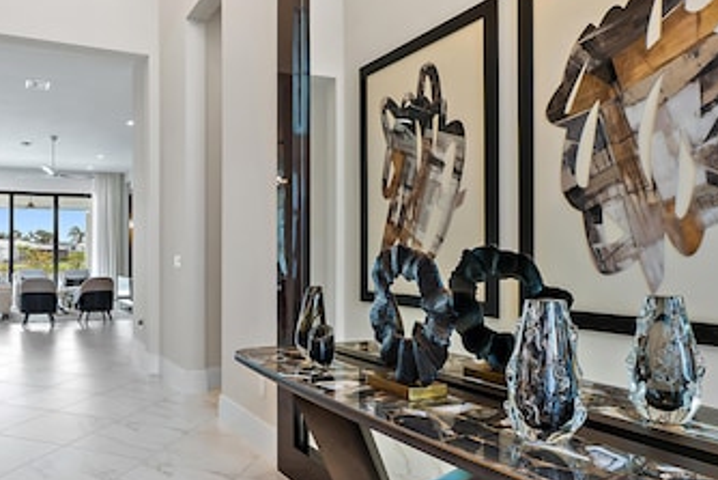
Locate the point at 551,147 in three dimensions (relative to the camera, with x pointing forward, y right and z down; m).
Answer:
(1.75, 0.49, -0.25)

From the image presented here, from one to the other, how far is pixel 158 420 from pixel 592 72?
319cm

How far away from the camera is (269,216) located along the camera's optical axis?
3165mm

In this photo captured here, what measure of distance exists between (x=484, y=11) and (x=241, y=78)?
6.44 ft

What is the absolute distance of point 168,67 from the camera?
4978 millimetres

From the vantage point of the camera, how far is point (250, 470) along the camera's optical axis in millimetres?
2915

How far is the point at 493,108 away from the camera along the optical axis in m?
1.90

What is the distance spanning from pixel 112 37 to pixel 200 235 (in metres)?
2.03

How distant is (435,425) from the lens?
58.1 inches

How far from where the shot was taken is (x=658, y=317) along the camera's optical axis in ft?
4.78

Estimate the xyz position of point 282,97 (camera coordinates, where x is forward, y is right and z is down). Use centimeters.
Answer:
(303, -41, -73)

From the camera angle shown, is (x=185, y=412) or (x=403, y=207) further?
(x=185, y=412)

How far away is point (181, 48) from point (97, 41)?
2.99 ft

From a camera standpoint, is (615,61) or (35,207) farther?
(35,207)

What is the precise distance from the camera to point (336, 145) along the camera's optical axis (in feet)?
8.81

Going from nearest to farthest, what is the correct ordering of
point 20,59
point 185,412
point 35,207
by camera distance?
point 185,412, point 20,59, point 35,207

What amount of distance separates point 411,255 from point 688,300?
68 centimetres

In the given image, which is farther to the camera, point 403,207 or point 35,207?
point 35,207

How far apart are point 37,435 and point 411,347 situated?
266 cm

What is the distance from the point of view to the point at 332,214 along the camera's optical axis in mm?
2707

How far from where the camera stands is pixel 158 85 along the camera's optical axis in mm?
5192

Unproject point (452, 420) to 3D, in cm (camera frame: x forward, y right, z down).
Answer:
(152, 21, 45)

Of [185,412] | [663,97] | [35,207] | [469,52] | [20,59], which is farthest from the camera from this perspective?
[35,207]
